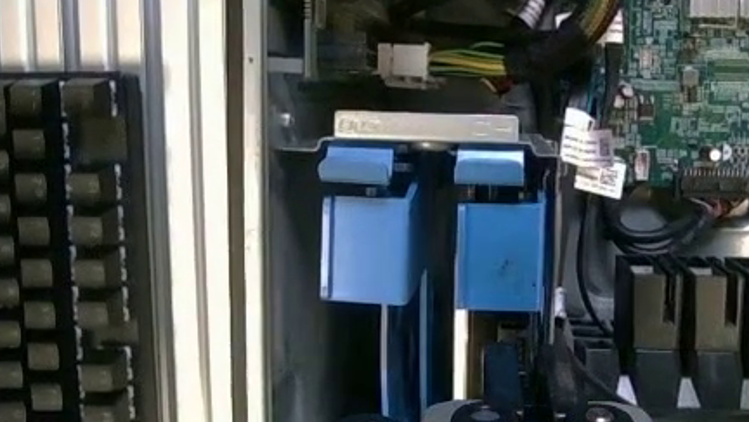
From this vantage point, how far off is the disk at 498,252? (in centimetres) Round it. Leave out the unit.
17

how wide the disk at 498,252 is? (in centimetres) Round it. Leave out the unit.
2

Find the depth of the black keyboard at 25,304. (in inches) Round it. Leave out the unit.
12

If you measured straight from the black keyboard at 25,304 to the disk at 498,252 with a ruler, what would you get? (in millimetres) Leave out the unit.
253

